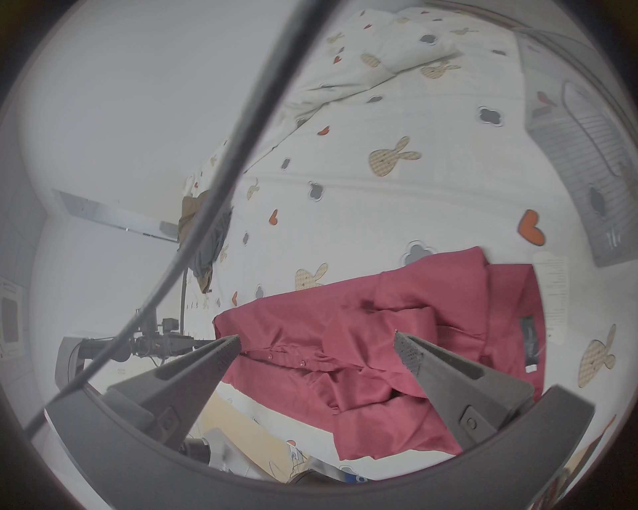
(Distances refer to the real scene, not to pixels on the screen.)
What's the as-the-crow-flies distance from pixel x=227, y=348 to pixel x=413, y=398?
Answer:
7.1 inches
What's the as-the-crow-flies distance from pixel x=422, y=181 to pixel x=185, y=206?
Answer:
34.7 inches
What's the as-the-crow-flies distance from pixel x=278, y=320 to pixel x=375, y=151?
Answer:
14.2 inches
Work out how far pixel x=375, y=151 is from the camera's viewpoint.
Answer:
10.4 inches
Which is nearer in depth, pixel x=185, y=206 or pixel x=413, y=398?
Answer:
Pixel x=413, y=398
How far away does pixel x=422, y=181 sit from the point where this was shot?
Answer:
8.1 inches
